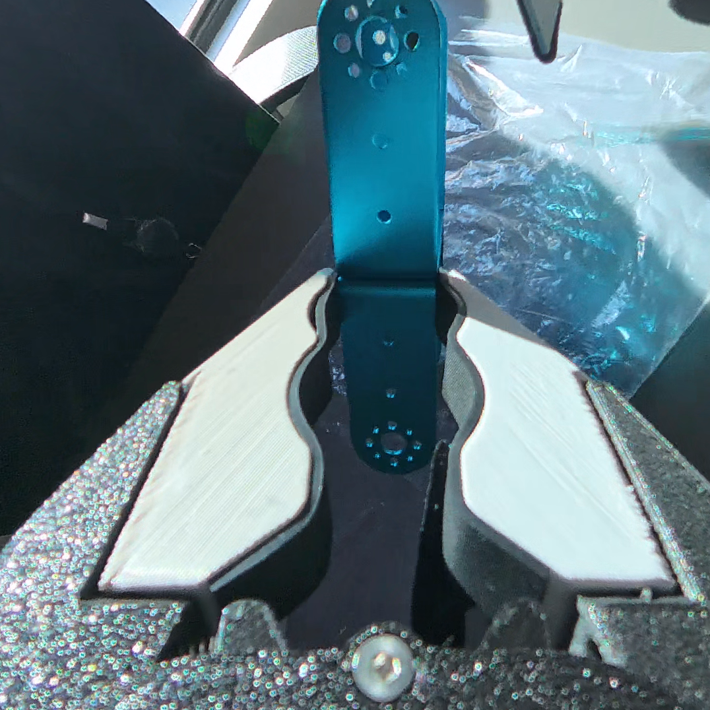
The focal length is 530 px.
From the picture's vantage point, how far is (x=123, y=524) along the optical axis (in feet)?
0.239

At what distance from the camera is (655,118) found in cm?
17.3

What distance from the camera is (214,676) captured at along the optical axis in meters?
0.054

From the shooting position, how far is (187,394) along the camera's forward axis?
0.093 metres

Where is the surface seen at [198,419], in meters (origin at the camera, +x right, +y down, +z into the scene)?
(-0.025, 0.010, 0.088)

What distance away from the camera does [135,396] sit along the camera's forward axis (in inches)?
13.83

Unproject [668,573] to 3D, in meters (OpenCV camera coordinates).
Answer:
(0.038, 0.026, 0.063)

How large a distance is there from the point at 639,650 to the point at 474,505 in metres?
0.024

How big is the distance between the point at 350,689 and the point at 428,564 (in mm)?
139

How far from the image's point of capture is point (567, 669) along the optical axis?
0.052 m

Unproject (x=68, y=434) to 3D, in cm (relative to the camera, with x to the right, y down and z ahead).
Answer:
(-18.9, 5.1, 37.2)

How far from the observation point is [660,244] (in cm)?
16.1

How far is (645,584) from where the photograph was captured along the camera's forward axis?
6.2 cm

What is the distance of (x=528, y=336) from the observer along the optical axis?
10.3 centimetres
